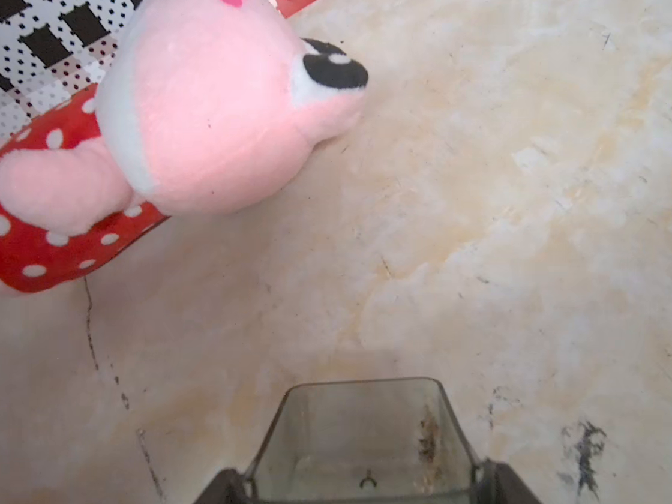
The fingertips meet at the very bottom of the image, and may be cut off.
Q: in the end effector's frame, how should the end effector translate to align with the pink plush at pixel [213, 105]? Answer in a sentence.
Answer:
The horizontal and vertical correction to target the pink plush is 0.057 meters to the left and 0.072 meters up.
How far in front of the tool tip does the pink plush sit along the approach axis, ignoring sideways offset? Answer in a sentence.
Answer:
To be level with the pink plush, the gripper must still advance 0.100 meters.
